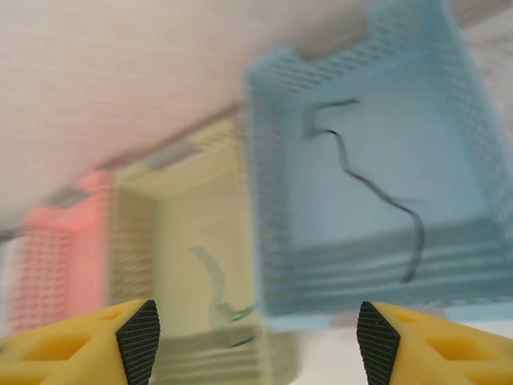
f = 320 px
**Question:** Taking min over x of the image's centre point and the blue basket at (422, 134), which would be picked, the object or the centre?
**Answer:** the centre

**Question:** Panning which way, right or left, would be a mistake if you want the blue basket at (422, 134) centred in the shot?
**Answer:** left

